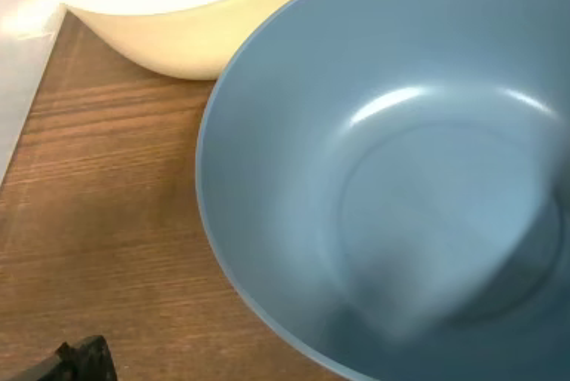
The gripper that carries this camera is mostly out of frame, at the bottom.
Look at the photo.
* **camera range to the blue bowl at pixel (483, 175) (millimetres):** 213
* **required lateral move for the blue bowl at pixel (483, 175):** right
